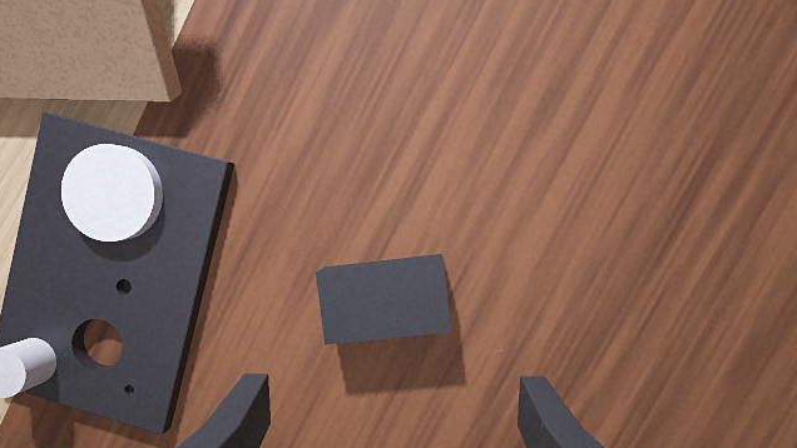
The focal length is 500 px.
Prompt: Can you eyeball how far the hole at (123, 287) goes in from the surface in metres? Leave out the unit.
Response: 0.006

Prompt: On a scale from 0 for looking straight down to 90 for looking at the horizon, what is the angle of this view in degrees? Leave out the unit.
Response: 4

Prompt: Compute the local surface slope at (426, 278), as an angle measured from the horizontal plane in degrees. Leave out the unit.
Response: 0

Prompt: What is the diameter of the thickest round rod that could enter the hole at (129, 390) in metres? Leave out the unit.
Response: 0.005

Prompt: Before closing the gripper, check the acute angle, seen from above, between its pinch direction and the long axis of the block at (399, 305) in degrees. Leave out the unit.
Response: 7

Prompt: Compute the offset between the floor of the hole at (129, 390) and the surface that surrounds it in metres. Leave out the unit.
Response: 0.003

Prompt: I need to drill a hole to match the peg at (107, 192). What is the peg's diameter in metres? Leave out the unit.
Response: 0.045

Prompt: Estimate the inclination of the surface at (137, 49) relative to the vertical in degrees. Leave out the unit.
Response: 57

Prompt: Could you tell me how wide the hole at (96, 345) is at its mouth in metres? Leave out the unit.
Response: 0.026

